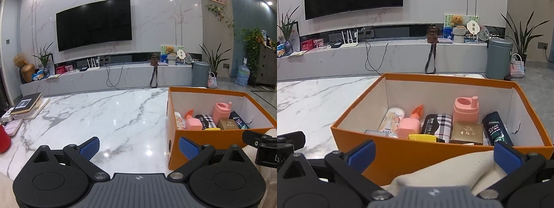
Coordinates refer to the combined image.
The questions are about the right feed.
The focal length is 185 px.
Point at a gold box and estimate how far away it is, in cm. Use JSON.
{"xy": [467, 133], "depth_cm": 32.7}
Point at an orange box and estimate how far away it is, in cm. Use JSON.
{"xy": [414, 153], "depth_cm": 21.8}
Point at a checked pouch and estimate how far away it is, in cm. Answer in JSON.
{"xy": [438, 124], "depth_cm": 38.5}
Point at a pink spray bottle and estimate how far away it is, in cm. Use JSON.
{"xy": [410, 125], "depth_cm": 34.4}
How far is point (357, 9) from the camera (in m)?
1.694
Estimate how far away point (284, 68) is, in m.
1.721
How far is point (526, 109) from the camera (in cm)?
29.9
